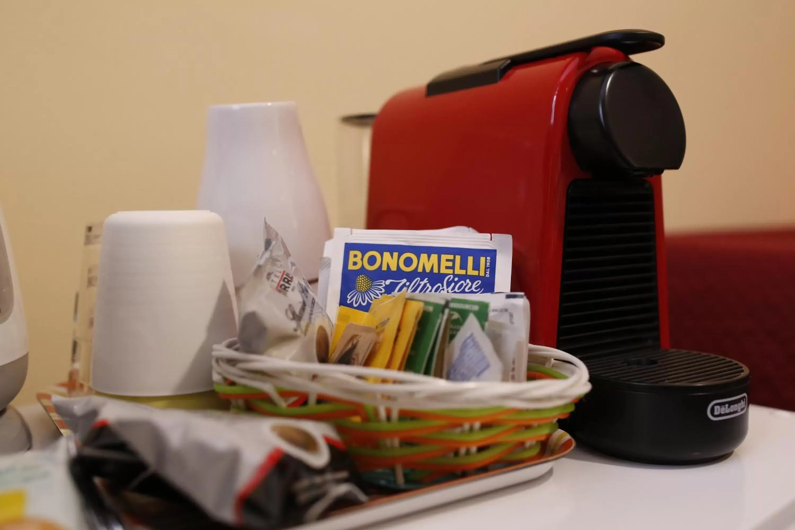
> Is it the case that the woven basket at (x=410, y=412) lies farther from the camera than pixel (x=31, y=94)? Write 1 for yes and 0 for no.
0
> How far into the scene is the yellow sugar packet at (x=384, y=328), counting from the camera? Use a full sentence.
In camera coordinates, the yellow sugar packet at (x=384, y=328) has a depth of 463 mm.
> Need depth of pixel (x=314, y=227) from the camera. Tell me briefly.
The depth at pixel (x=314, y=227) is 584 mm.
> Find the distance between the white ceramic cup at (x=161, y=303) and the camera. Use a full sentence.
By my estimate, the white ceramic cup at (x=161, y=303) is 480 mm from the camera.
